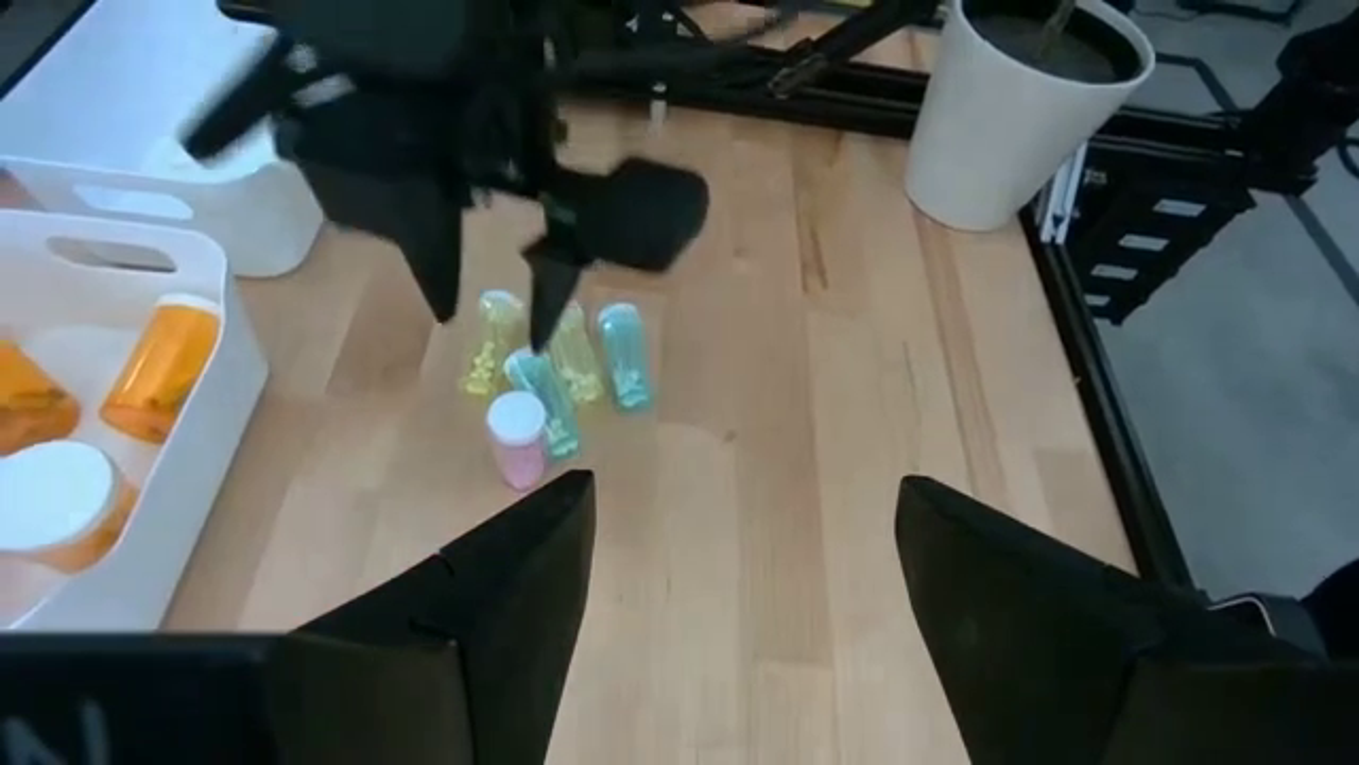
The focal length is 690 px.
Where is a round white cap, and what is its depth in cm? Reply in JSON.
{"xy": [58, 479], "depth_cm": 27.0}
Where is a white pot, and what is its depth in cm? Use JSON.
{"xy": [1007, 115], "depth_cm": 44.8}
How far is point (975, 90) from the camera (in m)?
0.448
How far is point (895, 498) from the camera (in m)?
0.397
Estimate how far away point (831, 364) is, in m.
0.444
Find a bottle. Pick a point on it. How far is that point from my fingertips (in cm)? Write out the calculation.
Where the fingertips would meet: pixel (749, 510), depth ≈ 11.0 cm
Bottle: pixel (166, 362), depth ≈ 33.2 cm
Forward = object depth − fingertip depth = 33.2 − 11.0 = 22.2 cm
Right of the fingertips ≈ -26.3 cm
Down from the fingertips ≈ -3.3 cm
Total distance = √(forward² + right² + down²) = √(22.2² + (-26.3)² + (-3.3)²) = 34.6 cm
